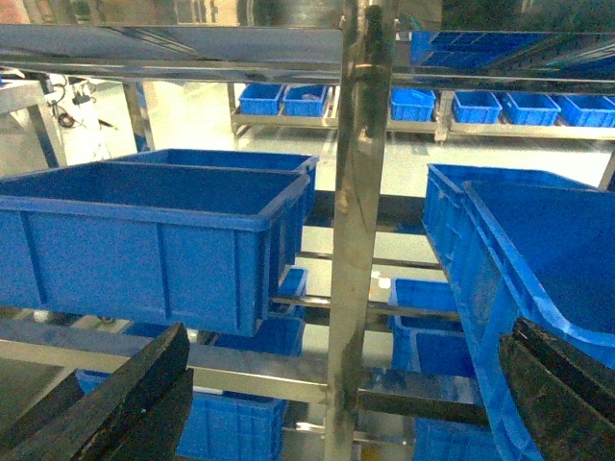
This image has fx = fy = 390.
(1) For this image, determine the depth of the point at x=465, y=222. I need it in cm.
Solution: 60
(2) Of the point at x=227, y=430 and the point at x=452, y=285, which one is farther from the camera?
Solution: point at x=227, y=430
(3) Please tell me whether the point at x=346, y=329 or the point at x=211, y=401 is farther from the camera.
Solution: point at x=211, y=401
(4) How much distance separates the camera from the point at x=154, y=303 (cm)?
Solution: 53
